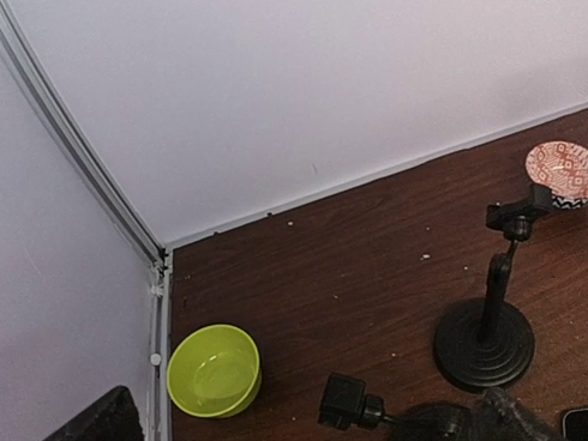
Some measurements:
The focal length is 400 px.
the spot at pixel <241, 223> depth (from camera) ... 66.2 cm
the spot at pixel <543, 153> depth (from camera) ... 50.0 cm
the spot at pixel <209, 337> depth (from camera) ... 45.8 cm
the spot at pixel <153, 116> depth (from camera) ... 54.0 cm
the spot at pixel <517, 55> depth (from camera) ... 55.3 cm
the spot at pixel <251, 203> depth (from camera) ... 66.7 cm
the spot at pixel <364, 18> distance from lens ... 49.6 cm
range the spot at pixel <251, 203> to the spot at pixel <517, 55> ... 51.1 cm
